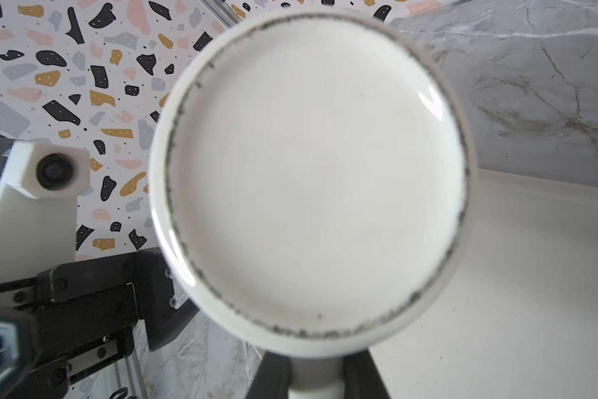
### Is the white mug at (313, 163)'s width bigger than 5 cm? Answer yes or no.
yes

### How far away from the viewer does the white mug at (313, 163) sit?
0.064 m

